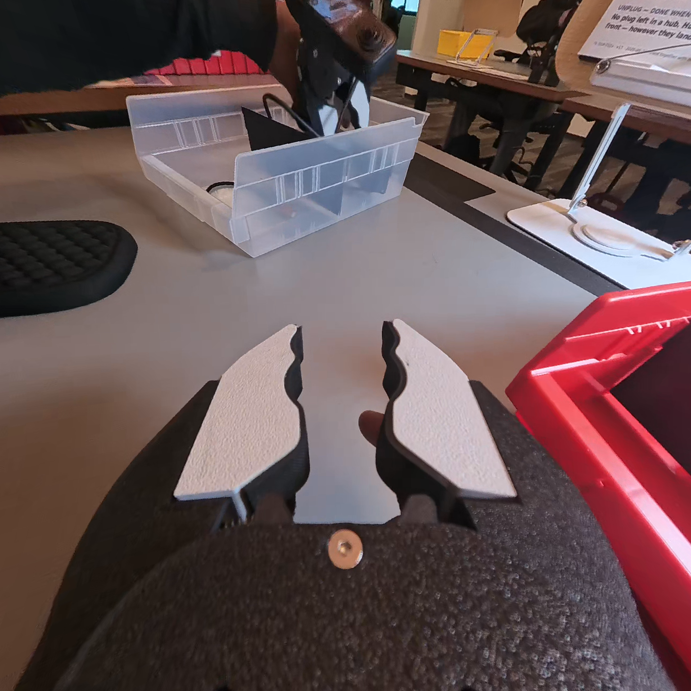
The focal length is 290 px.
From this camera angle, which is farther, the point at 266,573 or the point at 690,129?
the point at 690,129

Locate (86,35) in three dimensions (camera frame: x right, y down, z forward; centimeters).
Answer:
(-21.8, -26.1, 24.4)

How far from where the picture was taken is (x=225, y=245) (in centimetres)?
32.5

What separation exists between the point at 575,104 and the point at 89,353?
178.1 cm

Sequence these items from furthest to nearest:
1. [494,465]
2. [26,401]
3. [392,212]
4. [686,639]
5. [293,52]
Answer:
[392,212] → [293,52] → [26,401] → [686,639] → [494,465]

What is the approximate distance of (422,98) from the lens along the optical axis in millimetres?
2036

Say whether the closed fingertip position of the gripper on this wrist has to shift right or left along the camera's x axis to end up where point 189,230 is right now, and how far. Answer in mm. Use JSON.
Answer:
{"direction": "left", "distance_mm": 182}

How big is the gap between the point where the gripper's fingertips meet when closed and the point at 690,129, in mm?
1596

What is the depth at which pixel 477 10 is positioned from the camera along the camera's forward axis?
151.4 cm

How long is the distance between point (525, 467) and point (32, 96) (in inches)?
31.96

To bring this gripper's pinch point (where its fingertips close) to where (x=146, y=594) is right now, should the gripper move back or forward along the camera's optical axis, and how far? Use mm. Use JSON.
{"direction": "back", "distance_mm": 100}

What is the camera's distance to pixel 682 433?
0.616ft

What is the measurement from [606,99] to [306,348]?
1.884m

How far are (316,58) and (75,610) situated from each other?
1.416 ft

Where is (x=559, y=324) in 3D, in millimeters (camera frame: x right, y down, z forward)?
(208, -21, 282)

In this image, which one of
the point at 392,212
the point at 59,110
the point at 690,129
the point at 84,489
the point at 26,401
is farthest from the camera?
the point at 690,129

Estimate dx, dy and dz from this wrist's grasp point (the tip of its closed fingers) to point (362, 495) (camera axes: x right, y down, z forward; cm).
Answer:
(1.0, 9.7, 2.7)

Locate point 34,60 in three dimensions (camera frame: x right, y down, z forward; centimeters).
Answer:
(-25.9, -23.6, 24.1)

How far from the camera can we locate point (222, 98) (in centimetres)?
37.6

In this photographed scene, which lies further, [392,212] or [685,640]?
[392,212]

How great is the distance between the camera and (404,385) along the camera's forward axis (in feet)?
0.298

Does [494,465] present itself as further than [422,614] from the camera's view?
Yes

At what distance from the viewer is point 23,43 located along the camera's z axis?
0.755ft

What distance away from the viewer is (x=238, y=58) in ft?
2.176

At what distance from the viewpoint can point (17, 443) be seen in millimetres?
175

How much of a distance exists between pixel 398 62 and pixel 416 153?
1806 mm

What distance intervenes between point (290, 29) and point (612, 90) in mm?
343
